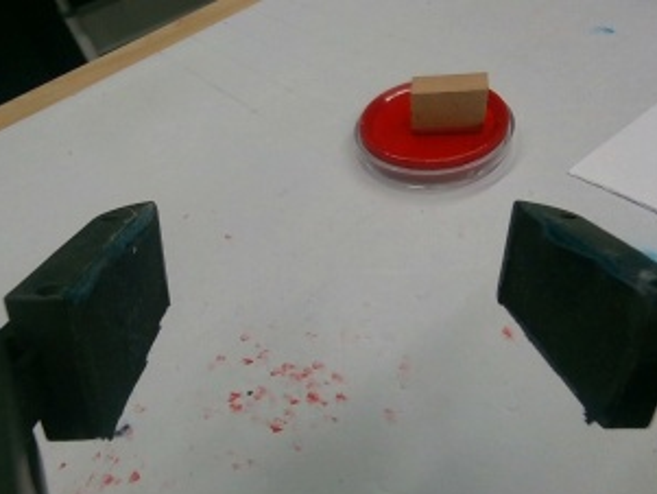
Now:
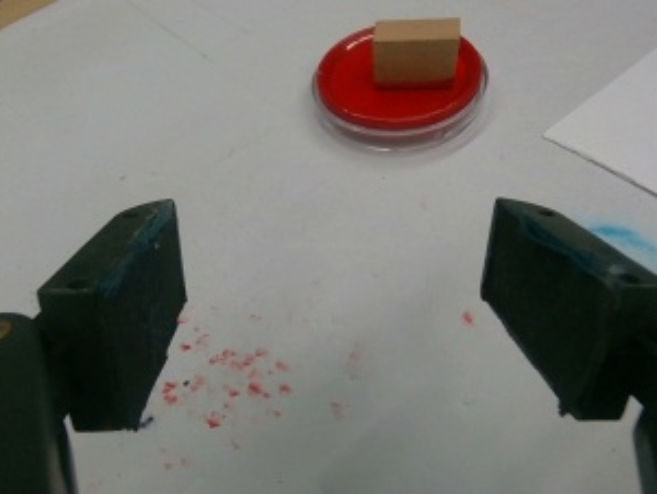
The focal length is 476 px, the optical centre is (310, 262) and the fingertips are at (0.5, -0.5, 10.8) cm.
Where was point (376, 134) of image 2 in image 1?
[414, 173]
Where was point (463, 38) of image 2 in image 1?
[491, 90]
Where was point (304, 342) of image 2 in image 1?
[357, 356]
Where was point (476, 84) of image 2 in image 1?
[504, 129]
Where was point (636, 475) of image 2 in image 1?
out of view
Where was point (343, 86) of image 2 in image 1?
[383, 133]
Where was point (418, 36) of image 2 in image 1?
[451, 88]
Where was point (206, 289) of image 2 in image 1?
[264, 310]
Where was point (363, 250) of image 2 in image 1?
[407, 274]
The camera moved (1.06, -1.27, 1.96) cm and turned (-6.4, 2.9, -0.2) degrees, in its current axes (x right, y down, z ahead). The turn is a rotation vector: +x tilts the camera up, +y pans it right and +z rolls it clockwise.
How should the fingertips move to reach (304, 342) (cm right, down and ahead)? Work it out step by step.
Match in image 1: (357, 356)
Lens distortion: small
With the camera's turn undone = (357, 356) rotated by (6.4, -2.9, 0.2) degrees = (332, 302)
Shift in y = 302 - 342 = -40 px
Pixels from centre = 302 - 262 = 40 px
Depth = (focal length · move down - pixels from centre · move ahead) / shift = (476 · (-1.27) - 40 · 1.96) / (-40) = (-604.52 - 78.4) / (-40) = -682.92 / (-40) = 17.1 cm
Right of the camera = (x - centre x) · depth / focal length = (304 - 310) · 17.1 / 476 = -0.2 cm
Down from the camera = (y - centre y) · depth / focal length = (342 - 262) · 17.1 / 476 = 2.9 cm
Offset = (right, down, depth) - fingertips = (-0.2, 2.9, 17.1) - (0.5, -0.5, 10.8) = (-0.7, 3.4, 6.3) cm
Between the fingers? no
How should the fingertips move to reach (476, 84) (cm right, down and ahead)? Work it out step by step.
Match in image 1: (504, 129)
Lens distortion: small
With the camera's turn undone = (504, 129) rotated by (6.4, -2.9, 0.2) degrees = (484, 73)
Shift in y = 73 - 84 = -11 px
Pixels from centre = 73 - 262 = -189 px
Depth = (focal length · move down - pixels from centre · move ahead) / shift = (476 · (-1.27) - (-189) · 1.96) / (-11) = (-604.52 - (-370.44)) / (-11) = -234.08 / (-11) = 21.3 cm
Right of the camera = (x - centre x) · depth / focal length = (476 - 310) · 21.3 / 476 = 7.4 cm
Down from the camera = (y - centre y) · depth / focal length = (84 - 262) · 21.3 / 476 = -8.0 cm
Offset = (right, down, depth) - fingertips = (7.4, -8.0, 21.3) - (0.5, -0.5, 10.8) = (6.9, -7.5, 10.5) cm
Between the fingers? no
